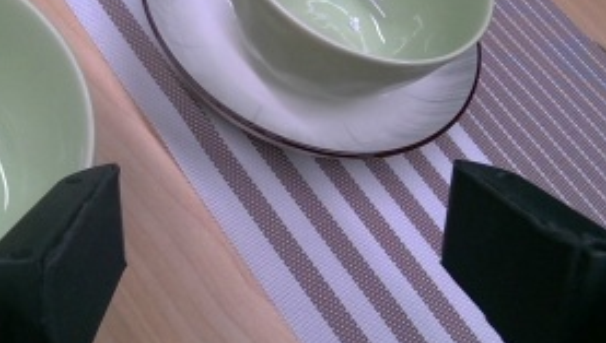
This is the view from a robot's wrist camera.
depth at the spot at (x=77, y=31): 8.7 inches
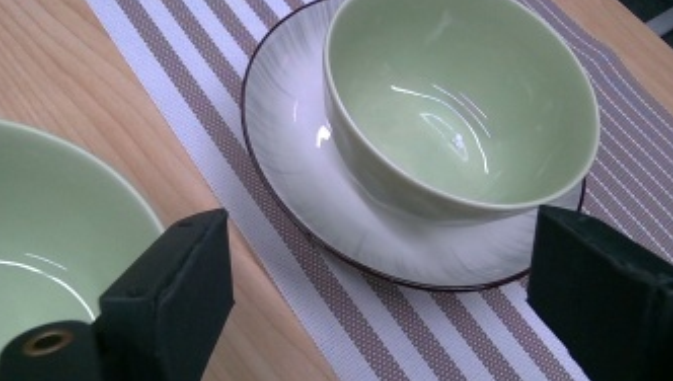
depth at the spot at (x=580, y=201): 8.8 inches
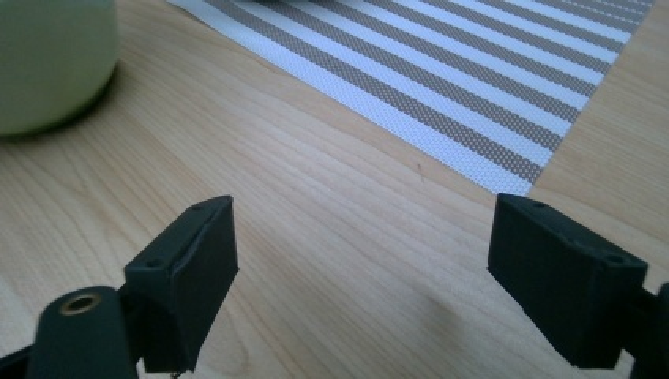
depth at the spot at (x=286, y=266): 5.0 inches
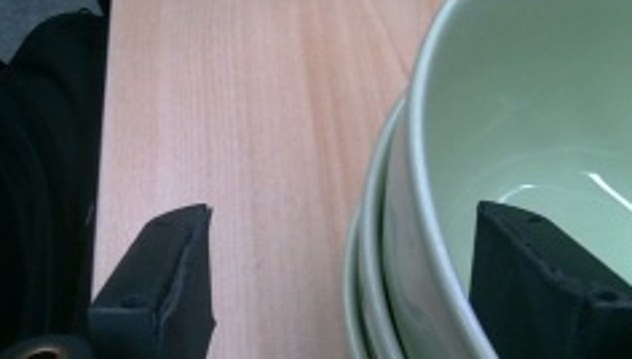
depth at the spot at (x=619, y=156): 6.3 inches
